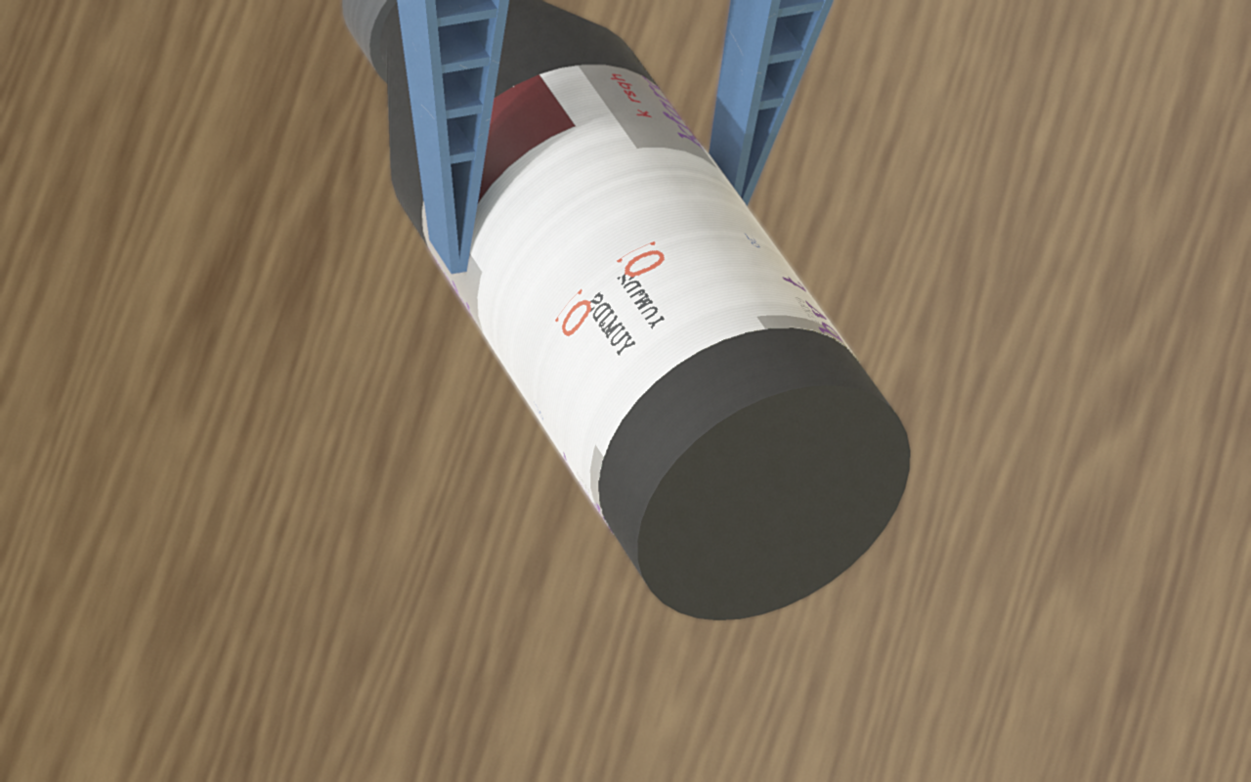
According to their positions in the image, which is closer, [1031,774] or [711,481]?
[711,481]

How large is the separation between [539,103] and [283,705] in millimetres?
1061

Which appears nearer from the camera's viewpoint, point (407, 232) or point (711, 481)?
point (711, 481)

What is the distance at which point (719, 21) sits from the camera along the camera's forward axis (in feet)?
6.415

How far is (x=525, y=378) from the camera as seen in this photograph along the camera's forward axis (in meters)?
0.809

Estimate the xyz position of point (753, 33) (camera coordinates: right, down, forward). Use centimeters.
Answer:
(2.1, -6.0, 82.0)

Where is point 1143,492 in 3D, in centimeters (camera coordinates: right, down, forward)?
(20.1, 3.9, 190.4)

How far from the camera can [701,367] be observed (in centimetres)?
77.7

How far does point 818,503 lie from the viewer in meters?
0.791

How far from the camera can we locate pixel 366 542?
6.186 ft

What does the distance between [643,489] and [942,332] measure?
1.152 meters

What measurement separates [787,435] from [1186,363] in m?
1.159

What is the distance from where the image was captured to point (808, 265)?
192.6 cm

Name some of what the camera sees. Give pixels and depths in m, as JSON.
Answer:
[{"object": "bottle", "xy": [656, 325], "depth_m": 0.785}]

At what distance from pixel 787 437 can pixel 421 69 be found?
0.279 feet

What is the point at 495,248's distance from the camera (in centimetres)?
81.5

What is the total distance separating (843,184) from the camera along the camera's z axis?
1.937 m

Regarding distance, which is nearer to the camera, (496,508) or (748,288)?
(748,288)
